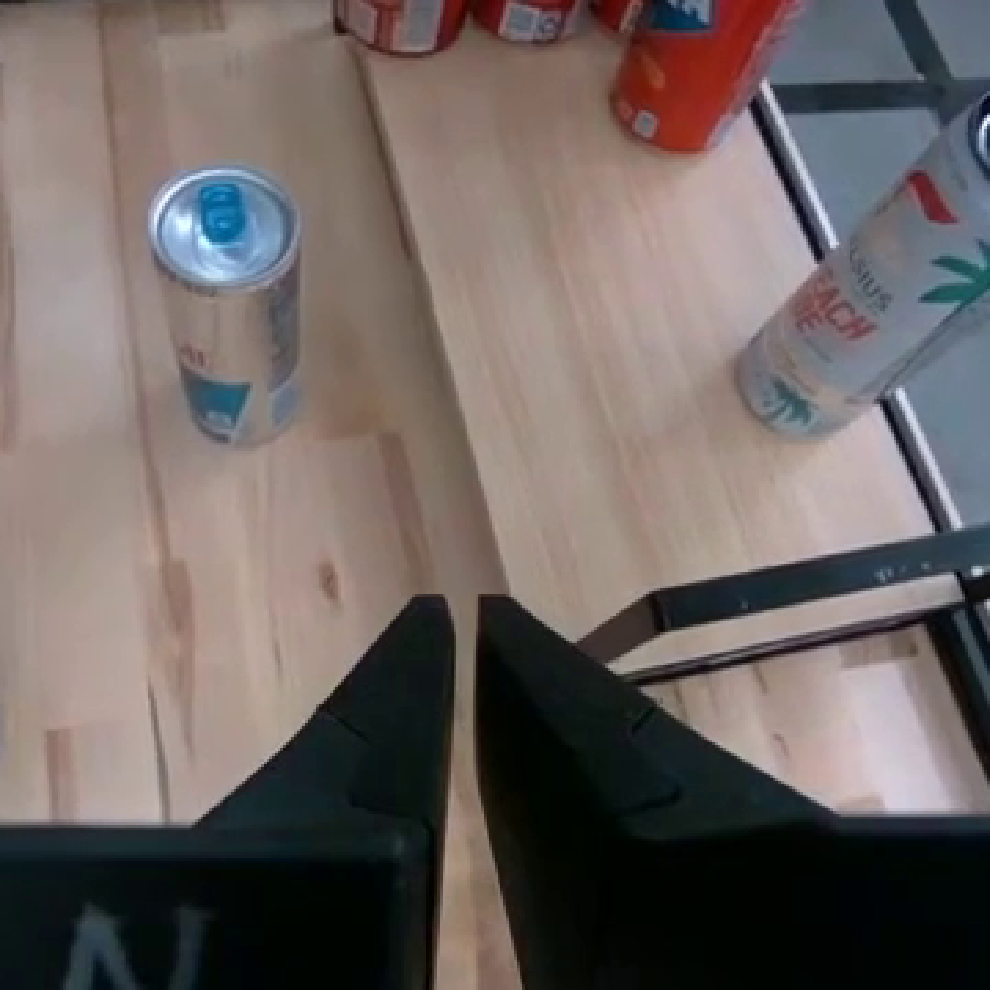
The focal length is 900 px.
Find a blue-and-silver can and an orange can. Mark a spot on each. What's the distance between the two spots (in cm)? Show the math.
Blue-and-silver can: pixel (221, 207), depth: about 31.0 cm
Orange can: pixel (705, 42), depth: about 38.5 cm
Gap across the image: about 21.7 cm
Depth gap = 38.5 - 31.0 = 7.5 cm
Distance = sqrt(gap across the image^2 + depth gap^2) = sqrt(21.7^2 + 7.5^2) = 23.0 cm
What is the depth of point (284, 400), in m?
0.397
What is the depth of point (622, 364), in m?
0.405
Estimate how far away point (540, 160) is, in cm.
44.2
